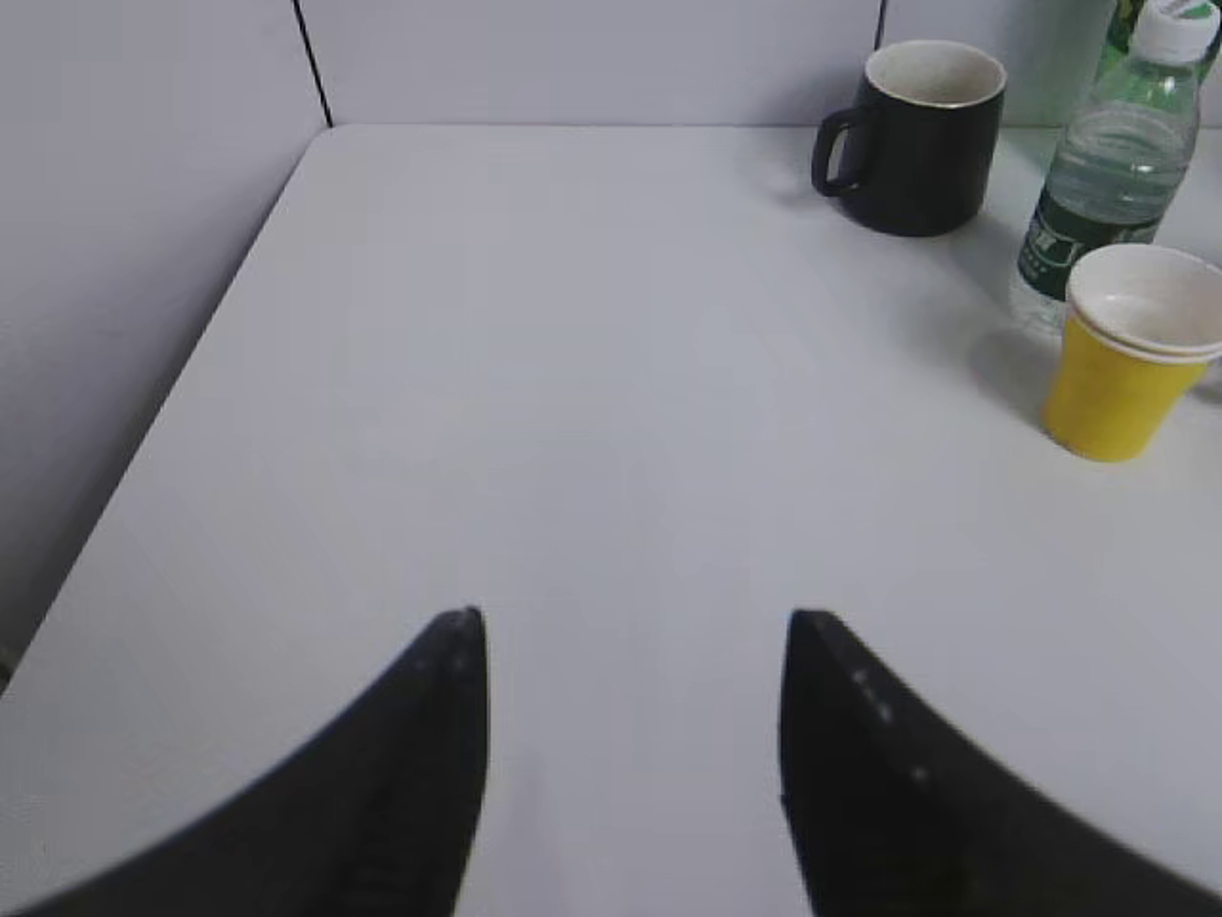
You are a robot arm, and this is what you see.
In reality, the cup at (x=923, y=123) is 10.1cm wide.
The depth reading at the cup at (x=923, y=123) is 53.2cm.
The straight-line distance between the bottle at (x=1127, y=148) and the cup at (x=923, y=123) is 11.7cm.
